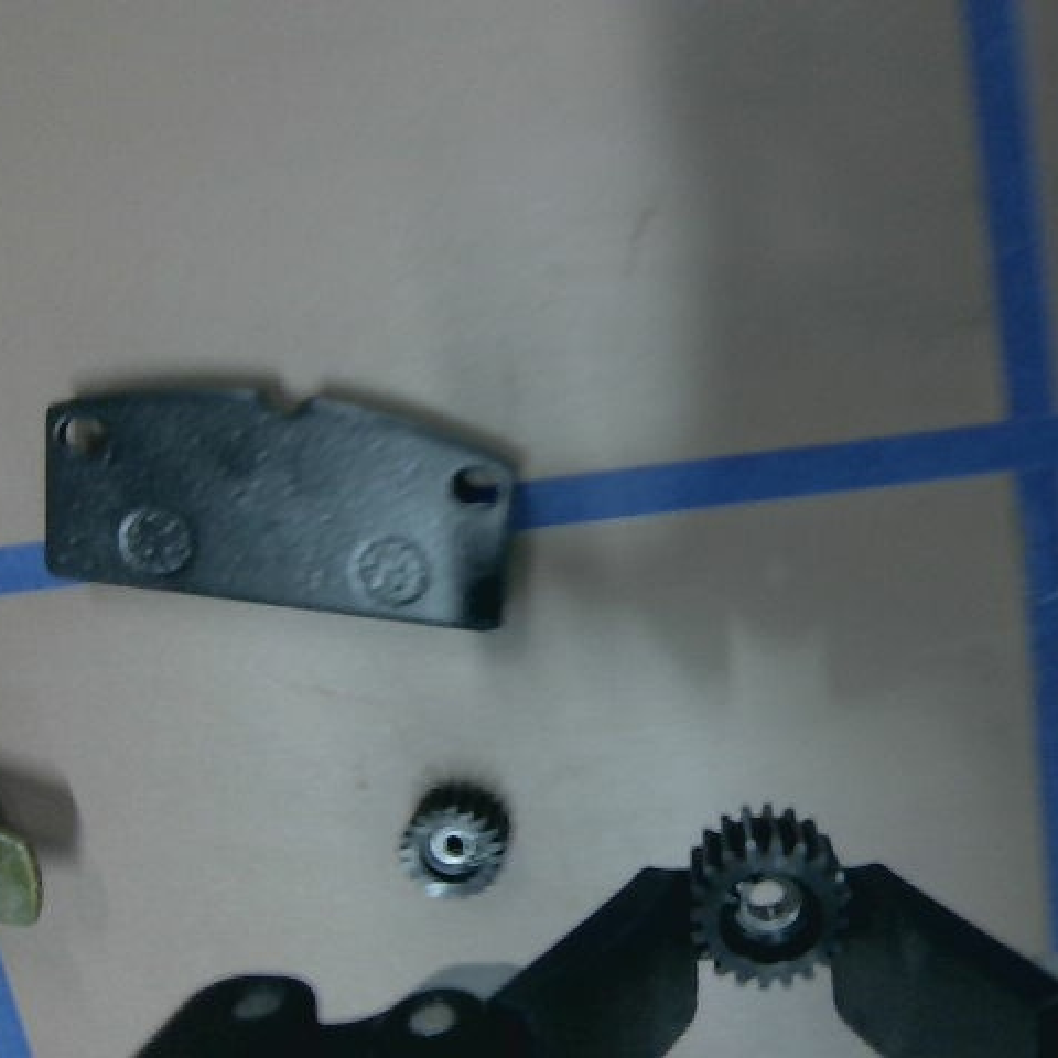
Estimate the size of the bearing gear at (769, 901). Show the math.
Physical size ≈ 2.4 cm
Opposite edges: (765, 805), (773, 979)
Size in the image = √((773 − 765)² + (979 − 805)²) = 174 px
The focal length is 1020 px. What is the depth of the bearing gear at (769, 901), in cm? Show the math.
Distance from the camera = focal length × physical size ÷ size in the image = 1020 × 2.4 ÷ 174 = 14.1 cm
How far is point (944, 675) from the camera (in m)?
0.213
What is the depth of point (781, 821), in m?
0.148
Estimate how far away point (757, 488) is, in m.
0.204
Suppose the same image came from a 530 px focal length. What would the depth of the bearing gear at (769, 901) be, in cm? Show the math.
Distance from the camera = focal length × physical size ÷ size in the image = 530 × 2.4 ÷ 174 = 7.3 cm
